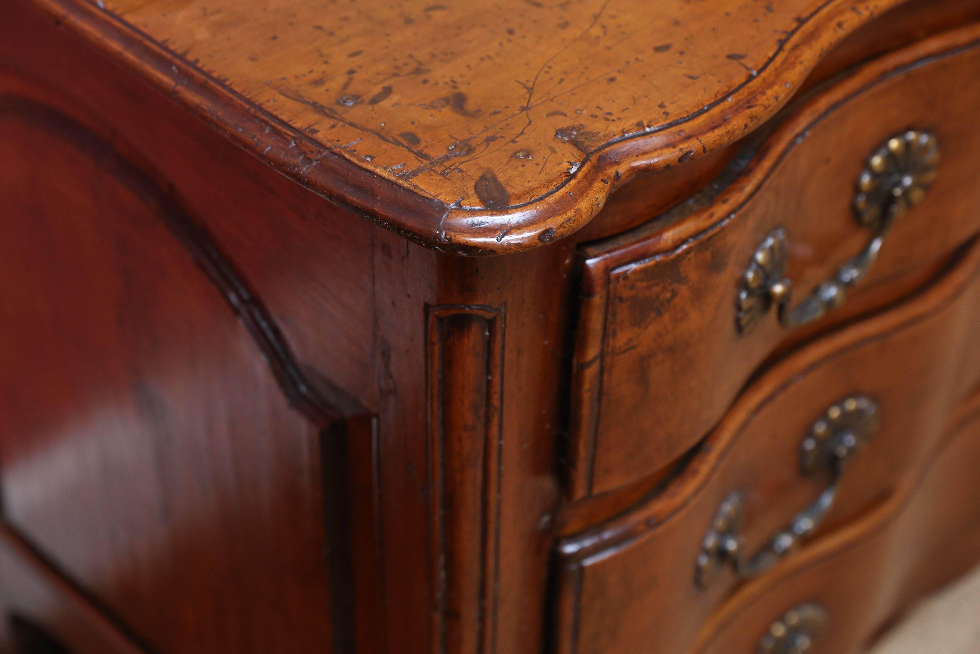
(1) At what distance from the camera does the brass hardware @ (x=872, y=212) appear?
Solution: 0.581 m
